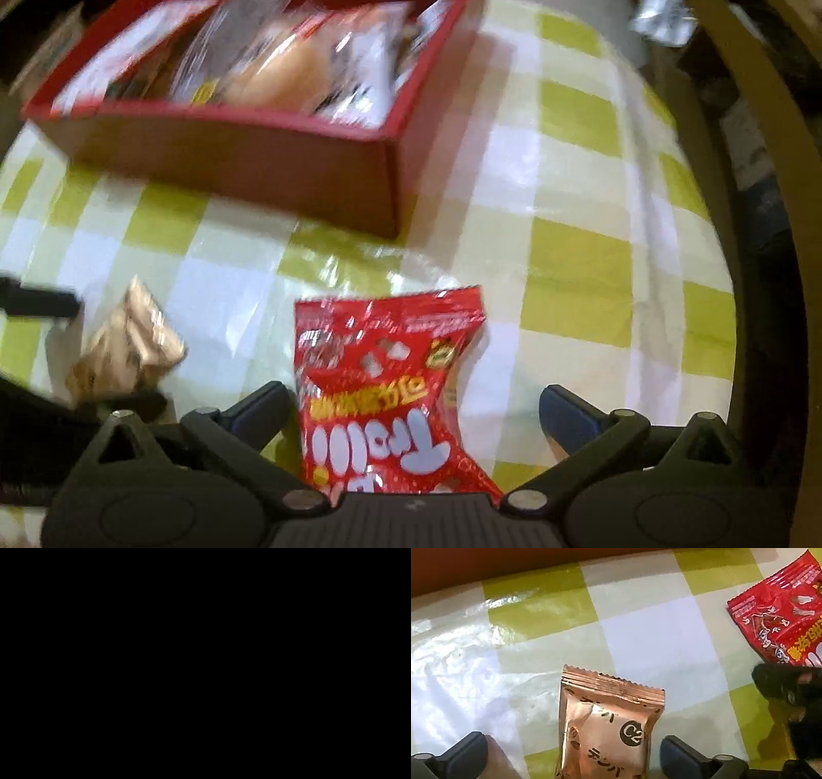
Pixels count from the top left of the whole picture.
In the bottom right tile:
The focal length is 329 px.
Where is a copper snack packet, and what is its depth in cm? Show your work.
Position in the image: (603, 750)
Endpoints: (560, 747), (648, 765)
Span in the image = sqrt((648 - 560)^2 + (765 - 747)^2) = 90 px
Actual span: about 4.0 cm
Depth = focal length * actual span / span in the image = 329 * 4.0 / 90 = 14.6 cm
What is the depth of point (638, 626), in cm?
16.4
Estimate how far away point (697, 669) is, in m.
0.159
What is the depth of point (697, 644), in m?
0.162
